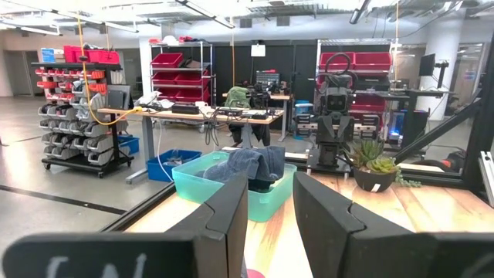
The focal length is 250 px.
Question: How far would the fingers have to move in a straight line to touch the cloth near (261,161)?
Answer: The Euclidean distance from the gripper fingertips to the cloth near (261,161) is 43.1 cm.

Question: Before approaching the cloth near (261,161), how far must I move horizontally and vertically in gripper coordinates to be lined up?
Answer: To line the gripper up with the cloth near (261,161) in its own frame, it should move 1.4 cm to the right and 17.0 cm down.

